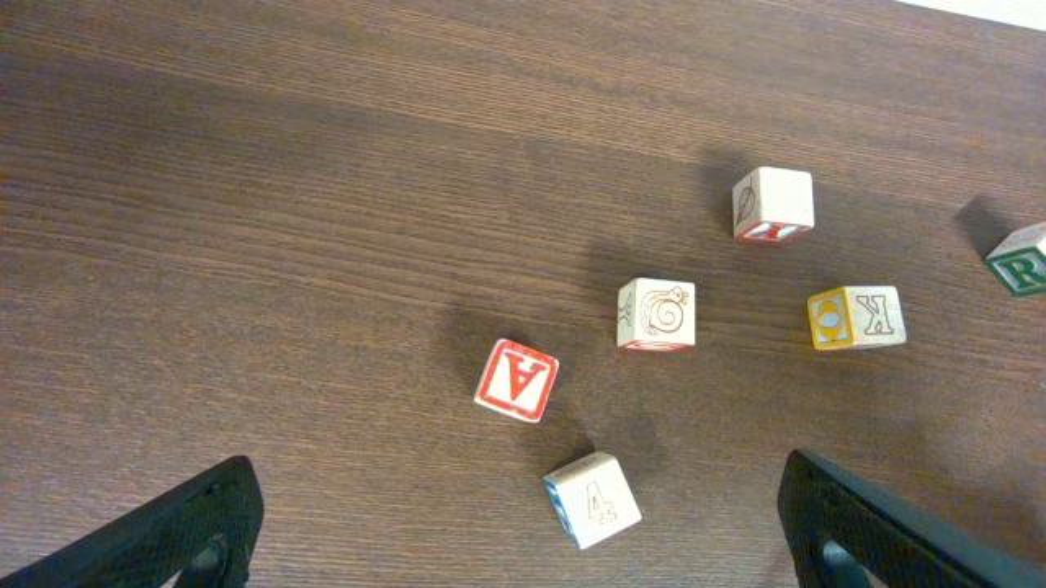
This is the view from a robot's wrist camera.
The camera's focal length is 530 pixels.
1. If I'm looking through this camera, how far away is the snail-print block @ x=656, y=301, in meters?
0.259 meters.
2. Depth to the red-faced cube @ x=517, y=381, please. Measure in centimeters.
24.2 centimeters.
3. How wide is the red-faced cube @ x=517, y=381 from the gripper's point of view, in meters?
0.031 meters.
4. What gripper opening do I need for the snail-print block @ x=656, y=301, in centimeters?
3.8 centimeters.
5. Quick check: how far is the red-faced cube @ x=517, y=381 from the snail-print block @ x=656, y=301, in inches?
3.1 inches.
